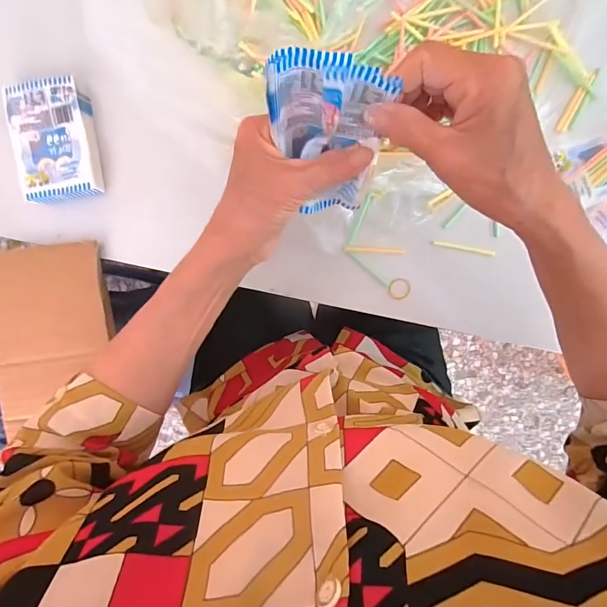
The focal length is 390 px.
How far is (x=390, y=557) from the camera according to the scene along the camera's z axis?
0.618 feet

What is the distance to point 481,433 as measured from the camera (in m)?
1.073

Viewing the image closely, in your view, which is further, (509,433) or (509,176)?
(509,433)

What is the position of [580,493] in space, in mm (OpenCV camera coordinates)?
(154, 106, 215)

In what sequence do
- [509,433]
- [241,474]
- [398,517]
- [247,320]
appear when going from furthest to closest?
1. [509,433]
2. [247,320]
3. [241,474]
4. [398,517]

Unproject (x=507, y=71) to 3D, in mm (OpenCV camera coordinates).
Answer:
(104, -118, 197)

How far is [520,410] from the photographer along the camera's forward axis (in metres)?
1.059

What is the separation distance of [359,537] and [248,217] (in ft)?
0.639

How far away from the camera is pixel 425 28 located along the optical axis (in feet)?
1.161

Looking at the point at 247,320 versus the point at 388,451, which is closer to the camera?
the point at 388,451

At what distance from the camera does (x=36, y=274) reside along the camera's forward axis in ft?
1.214

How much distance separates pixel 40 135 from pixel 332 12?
28.9cm

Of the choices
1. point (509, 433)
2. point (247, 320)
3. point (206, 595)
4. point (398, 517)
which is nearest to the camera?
point (206, 595)

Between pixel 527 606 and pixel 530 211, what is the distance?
0.195 meters

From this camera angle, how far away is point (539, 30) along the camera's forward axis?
13.77 inches

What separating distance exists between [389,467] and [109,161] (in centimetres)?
36.5

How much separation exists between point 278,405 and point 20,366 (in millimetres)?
282

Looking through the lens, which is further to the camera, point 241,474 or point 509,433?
point 509,433

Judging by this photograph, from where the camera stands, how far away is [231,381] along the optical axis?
0.448 metres

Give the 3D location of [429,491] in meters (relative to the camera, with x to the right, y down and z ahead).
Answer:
(0.071, 0.106, 0.218)

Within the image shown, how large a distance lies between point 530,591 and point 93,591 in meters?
0.196

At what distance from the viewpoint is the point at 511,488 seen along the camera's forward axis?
0.715ft

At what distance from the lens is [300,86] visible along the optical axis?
23.4 centimetres
